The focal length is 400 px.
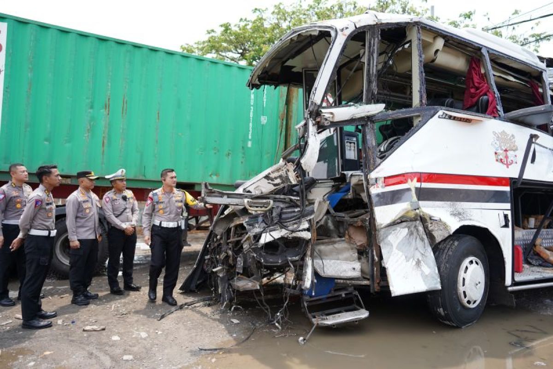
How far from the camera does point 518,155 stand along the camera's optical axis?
14.0ft

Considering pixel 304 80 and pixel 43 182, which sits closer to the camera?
pixel 43 182

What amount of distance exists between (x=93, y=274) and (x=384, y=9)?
14528 millimetres

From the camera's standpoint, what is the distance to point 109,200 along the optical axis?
5.16m

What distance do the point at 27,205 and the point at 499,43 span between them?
526cm

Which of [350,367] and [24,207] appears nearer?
[350,367]

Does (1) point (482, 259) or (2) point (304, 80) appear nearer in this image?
(1) point (482, 259)

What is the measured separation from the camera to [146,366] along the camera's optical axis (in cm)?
304

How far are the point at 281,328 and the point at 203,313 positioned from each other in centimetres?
94

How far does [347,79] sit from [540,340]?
331 cm

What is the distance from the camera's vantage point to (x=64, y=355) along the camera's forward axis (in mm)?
3213

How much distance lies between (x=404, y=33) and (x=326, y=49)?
810 millimetres

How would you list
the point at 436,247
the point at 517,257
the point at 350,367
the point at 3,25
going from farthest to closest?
1. the point at 3,25
2. the point at 517,257
3. the point at 436,247
4. the point at 350,367

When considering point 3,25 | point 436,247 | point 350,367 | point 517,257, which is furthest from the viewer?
point 3,25

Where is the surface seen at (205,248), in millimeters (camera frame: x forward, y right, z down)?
(4852, -860, 781)

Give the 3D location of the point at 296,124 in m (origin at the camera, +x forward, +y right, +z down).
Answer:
(7.03, 0.35, -1.06)

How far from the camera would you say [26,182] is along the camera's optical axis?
18.5ft

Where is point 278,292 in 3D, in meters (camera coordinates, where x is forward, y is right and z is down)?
(4.97, 0.02, 1.35)

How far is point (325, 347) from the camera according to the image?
11.2 feet

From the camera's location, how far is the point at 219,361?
3.13 m

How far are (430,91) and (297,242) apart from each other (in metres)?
2.74

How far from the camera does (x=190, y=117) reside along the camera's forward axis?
21.5ft

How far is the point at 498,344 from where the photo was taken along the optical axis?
3605 mm
